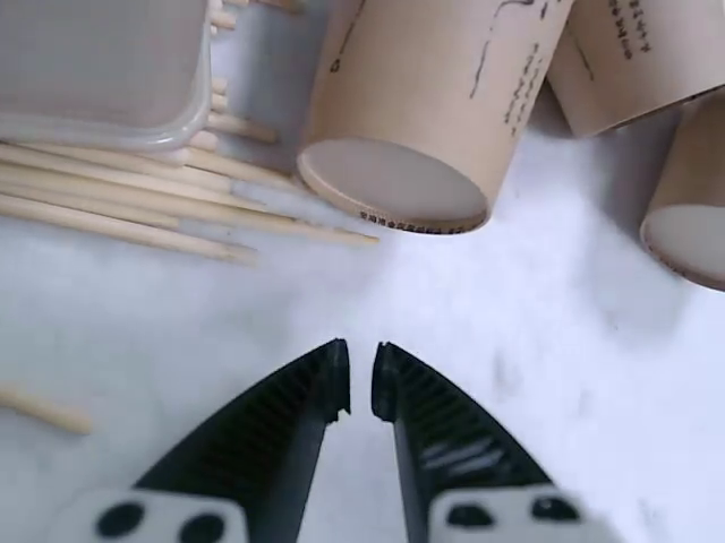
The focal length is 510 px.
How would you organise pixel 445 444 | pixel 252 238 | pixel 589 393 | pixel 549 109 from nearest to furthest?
pixel 445 444
pixel 252 238
pixel 589 393
pixel 549 109

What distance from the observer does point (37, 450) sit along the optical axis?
4.95 inches

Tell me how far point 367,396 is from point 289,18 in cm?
12.7

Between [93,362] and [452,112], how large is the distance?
0.360 ft

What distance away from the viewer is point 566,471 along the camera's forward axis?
17.4 cm

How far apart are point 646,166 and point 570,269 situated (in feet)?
0.21

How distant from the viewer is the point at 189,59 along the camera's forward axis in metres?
0.12

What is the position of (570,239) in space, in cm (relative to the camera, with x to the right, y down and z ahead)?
(7.5, -1.2, 19.5)

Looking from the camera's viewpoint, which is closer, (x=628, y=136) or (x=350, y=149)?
(x=350, y=149)

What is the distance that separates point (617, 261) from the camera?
0.20 m

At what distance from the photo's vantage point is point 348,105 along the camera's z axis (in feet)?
0.38

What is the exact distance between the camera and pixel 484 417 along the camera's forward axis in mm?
100

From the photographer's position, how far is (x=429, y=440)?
0.303 ft

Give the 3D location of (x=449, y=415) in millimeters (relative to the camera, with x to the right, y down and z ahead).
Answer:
(15, 28, 100)

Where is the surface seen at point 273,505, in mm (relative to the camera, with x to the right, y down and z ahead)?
(-16, 37, 80)

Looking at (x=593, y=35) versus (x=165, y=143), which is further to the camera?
(x=593, y=35)

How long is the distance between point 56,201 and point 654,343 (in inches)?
8.17

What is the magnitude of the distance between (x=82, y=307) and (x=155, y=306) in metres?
0.02

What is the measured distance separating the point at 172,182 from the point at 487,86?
0.291 ft

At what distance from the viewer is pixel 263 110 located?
16.3cm

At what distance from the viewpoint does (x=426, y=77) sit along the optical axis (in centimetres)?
11.3

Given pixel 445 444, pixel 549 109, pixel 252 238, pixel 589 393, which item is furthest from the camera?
pixel 549 109

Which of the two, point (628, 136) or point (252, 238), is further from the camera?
point (628, 136)
